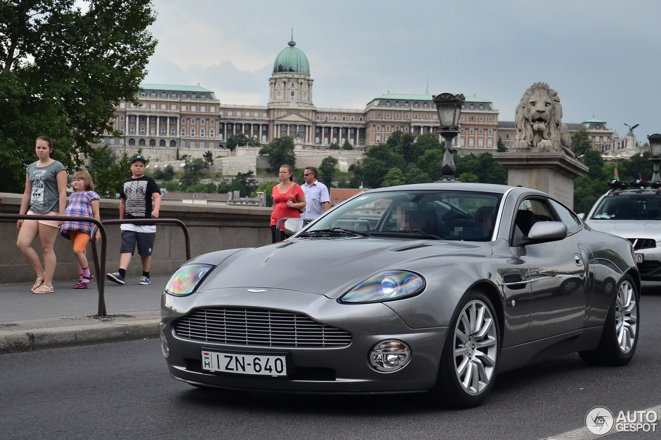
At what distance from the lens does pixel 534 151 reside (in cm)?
2128

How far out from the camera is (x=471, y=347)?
4.80 metres

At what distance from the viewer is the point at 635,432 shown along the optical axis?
431 cm

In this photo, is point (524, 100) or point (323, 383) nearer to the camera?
point (323, 383)

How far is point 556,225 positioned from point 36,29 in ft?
84.7

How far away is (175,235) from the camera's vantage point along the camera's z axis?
1419cm

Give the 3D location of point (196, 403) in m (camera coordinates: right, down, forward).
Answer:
(-0.73, 1.00, 4.88)

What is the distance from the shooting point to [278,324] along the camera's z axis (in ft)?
14.4

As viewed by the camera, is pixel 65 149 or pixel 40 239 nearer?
pixel 40 239

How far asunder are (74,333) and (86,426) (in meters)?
3.05

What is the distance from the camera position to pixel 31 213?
33.6ft

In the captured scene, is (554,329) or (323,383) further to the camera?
(554,329)

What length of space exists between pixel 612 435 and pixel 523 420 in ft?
1.47

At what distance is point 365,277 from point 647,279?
29.7ft

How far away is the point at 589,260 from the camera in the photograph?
612 centimetres

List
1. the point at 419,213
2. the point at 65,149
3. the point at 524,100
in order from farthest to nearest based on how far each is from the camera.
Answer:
the point at 65,149
the point at 524,100
the point at 419,213

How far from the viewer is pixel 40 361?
253 inches

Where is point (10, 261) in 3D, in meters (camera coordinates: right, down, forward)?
(-4.06, 0.52, 11.38)

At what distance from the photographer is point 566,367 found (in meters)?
6.36

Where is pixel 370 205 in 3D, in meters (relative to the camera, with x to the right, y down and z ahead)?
(0.26, -0.10, 5.88)

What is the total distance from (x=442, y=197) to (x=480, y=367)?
4.12ft

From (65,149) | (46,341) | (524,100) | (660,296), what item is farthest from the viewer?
(65,149)

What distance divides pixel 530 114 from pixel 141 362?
1693cm
